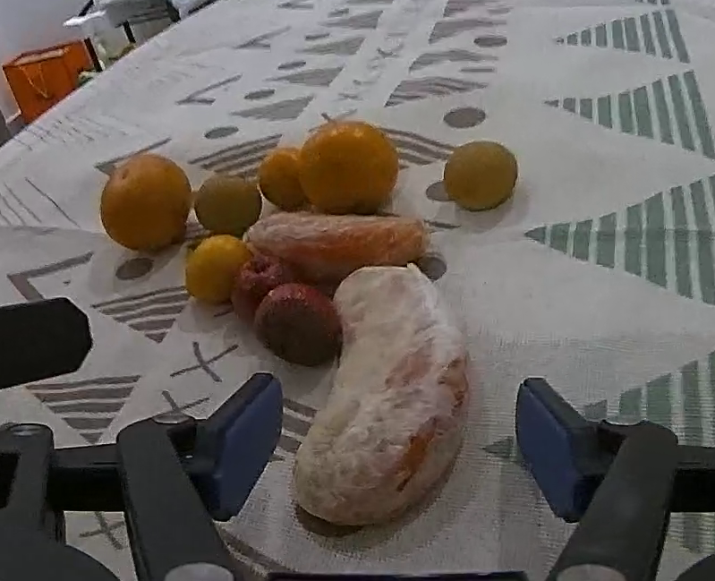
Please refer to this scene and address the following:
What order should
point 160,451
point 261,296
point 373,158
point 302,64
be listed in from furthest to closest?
point 302,64
point 373,158
point 261,296
point 160,451

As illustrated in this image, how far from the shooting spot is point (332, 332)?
0.201 metres

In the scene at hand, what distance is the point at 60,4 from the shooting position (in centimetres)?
214.5

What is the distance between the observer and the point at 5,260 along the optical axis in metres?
0.303

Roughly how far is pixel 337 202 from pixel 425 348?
9.5 cm

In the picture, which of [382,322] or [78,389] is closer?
[382,322]

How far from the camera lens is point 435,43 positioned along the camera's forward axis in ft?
1.199

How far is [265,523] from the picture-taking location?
16.6 cm

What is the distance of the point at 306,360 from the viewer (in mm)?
204

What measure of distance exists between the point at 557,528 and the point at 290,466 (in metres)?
0.073

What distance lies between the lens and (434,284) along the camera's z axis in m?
0.220

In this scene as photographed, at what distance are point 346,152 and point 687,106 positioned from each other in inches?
5.91

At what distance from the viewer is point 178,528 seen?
0.227 ft

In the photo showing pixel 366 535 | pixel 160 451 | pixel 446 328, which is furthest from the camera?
pixel 446 328

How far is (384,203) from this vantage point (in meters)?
0.261

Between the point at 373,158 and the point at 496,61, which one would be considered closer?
the point at 373,158

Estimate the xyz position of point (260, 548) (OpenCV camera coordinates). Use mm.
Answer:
(-25, 65, 160)

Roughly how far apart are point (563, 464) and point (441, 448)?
0.061 metres

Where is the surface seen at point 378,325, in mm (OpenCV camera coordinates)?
(6, 10, 192)

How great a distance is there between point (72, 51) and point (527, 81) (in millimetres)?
2278

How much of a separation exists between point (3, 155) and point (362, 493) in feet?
1.289

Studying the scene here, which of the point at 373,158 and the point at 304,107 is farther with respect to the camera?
the point at 304,107

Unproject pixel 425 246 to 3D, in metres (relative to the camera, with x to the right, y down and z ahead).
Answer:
(0.023, -0.015, 0.228)
